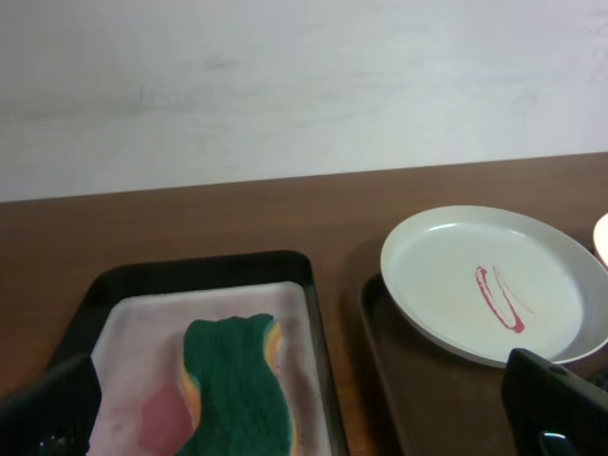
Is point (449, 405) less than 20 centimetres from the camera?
No
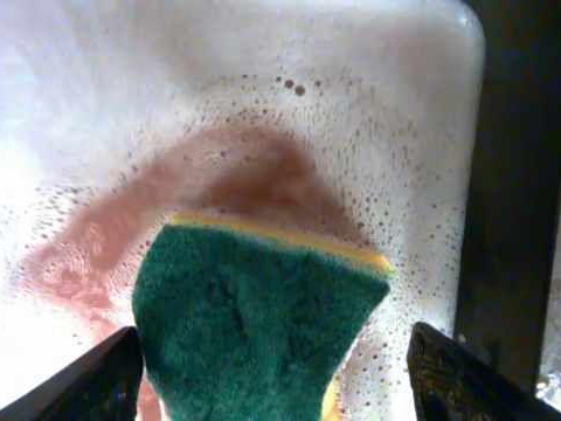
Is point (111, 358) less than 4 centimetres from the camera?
No
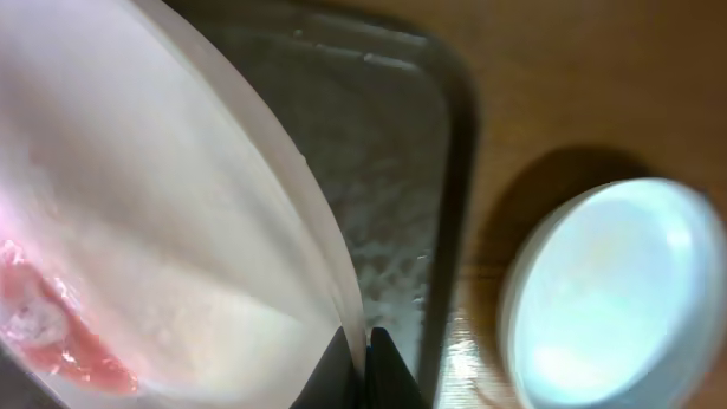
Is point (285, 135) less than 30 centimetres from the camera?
Yes
